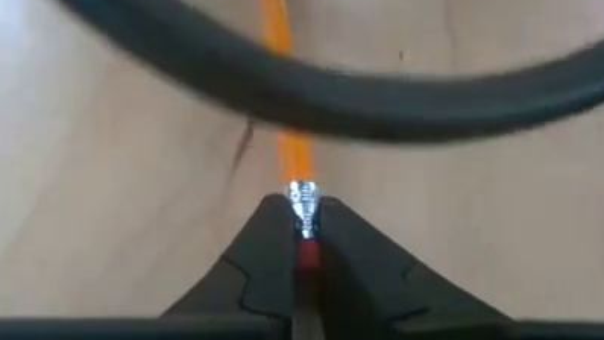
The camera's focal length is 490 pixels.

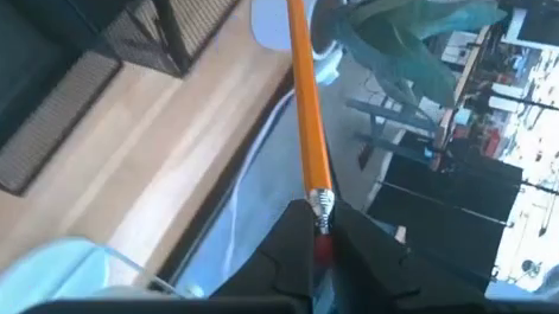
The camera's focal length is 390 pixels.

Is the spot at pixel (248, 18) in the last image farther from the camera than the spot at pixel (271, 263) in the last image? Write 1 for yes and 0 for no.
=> 1
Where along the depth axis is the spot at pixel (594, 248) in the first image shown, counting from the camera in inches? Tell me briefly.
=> 4.7 inches, roughly.
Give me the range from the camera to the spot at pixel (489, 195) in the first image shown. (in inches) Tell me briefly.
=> Depth: 4.9 inches.
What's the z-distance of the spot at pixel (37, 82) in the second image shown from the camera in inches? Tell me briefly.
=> Roughly 9.8 inches from the viewpoint.
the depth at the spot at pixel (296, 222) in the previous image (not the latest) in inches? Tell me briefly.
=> Roughly 4.0 inches.
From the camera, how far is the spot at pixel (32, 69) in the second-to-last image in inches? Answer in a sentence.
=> The spot at pixel (32, 69) in the second-to-last image sits about 5.1 inches away.
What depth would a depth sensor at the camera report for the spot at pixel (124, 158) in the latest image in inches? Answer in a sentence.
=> It's roughly 13.4 inches from the lens.
